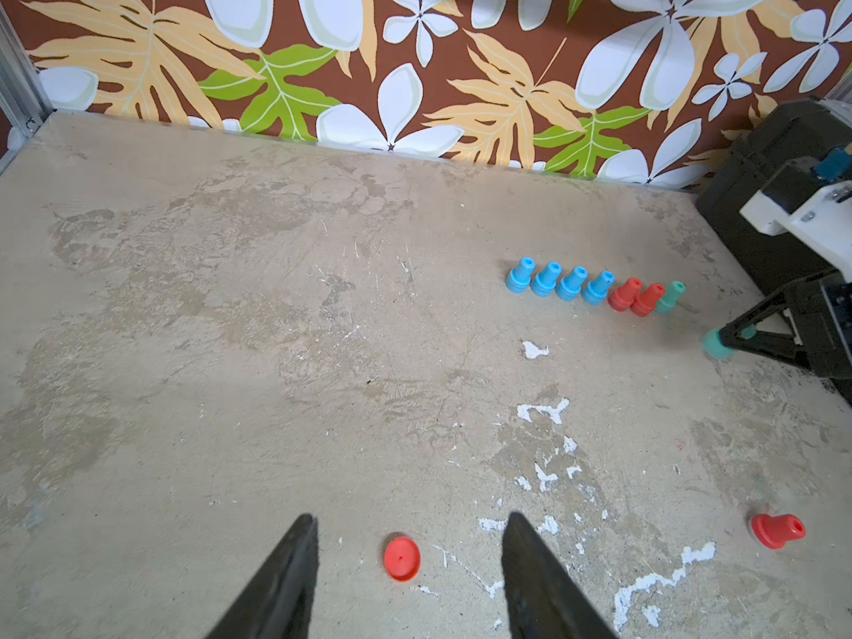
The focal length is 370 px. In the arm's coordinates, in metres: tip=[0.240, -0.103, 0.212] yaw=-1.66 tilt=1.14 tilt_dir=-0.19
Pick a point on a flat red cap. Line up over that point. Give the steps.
Flat red cap: pixel (401, 558)
Where the gripper would land: (351, 594)
Error right in the image ≈ 0.034 m
Error up in the image ≈ 0.020 m
Image right, in the arm's axes = (cos(yaw), sin(yaw)) = (cos(-1.66), sin(-1.66)) = (-0.089, -0.996)
Image up, in the arm's axes = (-sin(yaw), cos(yaw)) = (0.996, -0.089)
Move = error right × image right + error up × image up = 0.034 × (-0.089, -0.996) + 0.020 × (0.996, -0.089) = (0.017, -0.036) m
New position = tip + move = (0.240, -0.103) + (0.017, -0.036) = (0.257, -0.139) m
Length of the move = √(0.017² + (-0.036)²) = 0.040 m
Lined up before moving (within 0.02 m)? 0.040 ≥ 0.02, so no
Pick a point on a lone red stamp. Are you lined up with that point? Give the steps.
Lone red stamp: pixel (776, 528)
Where the gripper would land: (351, 594)
Error right in the image ≈ 0.361 m
Error up in the image ≈ 0.044 m
Image right, in the arm's axes = (cos(yaw), sin(yaw)) = (cos(-1.66), sin(-1.66)) = (-0.089, -0.996)
Image up, in the arm's axes = (-sin(yaw), cos(yaw)) = (0.996, -0.089)
Move = error right × image right + error up × image up = 0.361 × (-0.089, -0.996) + 0.044 × (0.996, -0.089) = (0.012, -0.363) m
New position = tip + move = (0.240, -0.103) + (0.012, -0.363) = (0.252, -0.466) m
Length of the move = √(0.012² + (-0.363)²) = 0.363 m
Lined up (within 0.02 m)? 0.363 ≥ 0.02, so no
